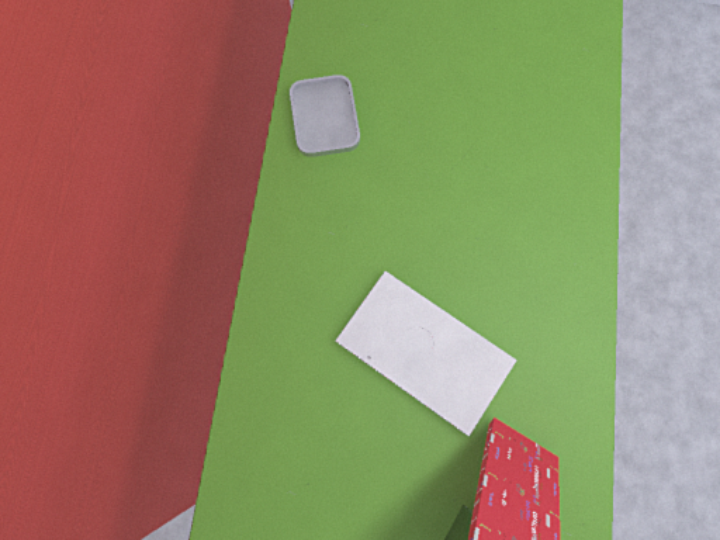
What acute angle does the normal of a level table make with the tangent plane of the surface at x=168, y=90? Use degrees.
0

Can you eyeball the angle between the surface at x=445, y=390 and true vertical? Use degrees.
90

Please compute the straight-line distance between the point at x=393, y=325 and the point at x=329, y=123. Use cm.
33.2

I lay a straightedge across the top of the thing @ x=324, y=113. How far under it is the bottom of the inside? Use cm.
1.0

